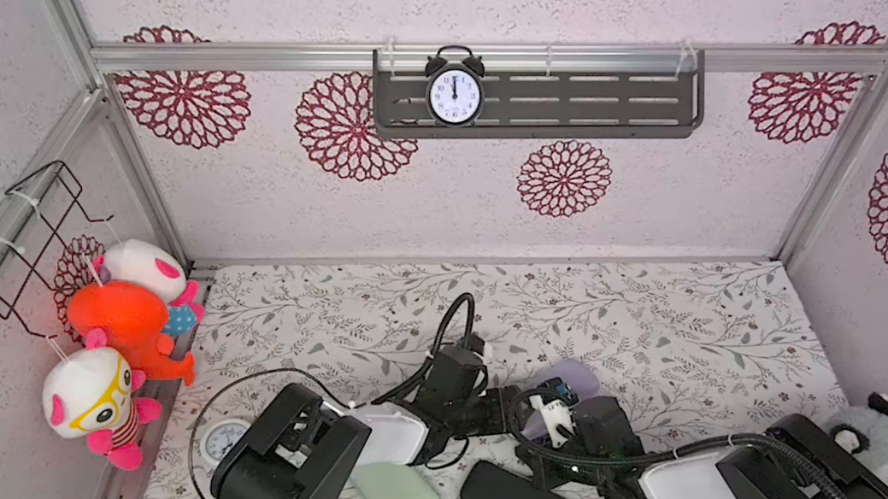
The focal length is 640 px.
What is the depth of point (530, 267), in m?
1.240
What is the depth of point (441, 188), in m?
1.158
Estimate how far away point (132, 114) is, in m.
1.033
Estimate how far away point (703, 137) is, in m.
1.089
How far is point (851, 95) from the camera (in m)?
1.022
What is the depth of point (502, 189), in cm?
116.7
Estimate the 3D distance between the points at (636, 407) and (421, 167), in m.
0.552
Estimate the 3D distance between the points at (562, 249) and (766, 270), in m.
0.395
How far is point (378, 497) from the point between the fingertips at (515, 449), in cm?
22.0
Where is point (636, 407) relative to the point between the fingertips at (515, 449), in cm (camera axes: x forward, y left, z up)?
6.4, -20.3, 5.7
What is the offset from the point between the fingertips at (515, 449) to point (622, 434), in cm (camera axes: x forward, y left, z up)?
-19.0, -11.4, 5.7
